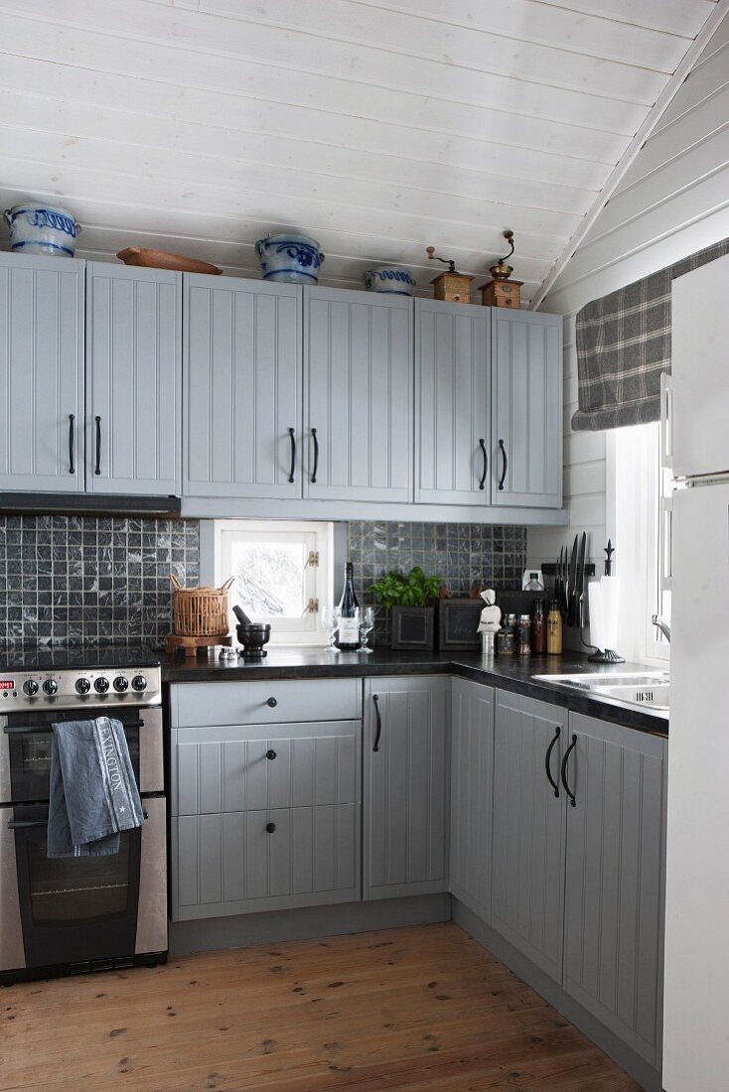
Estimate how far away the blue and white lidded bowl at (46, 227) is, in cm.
297.3
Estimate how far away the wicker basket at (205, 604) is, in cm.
321.9
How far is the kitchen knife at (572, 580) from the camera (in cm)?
353.1
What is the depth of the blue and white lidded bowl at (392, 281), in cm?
343.6
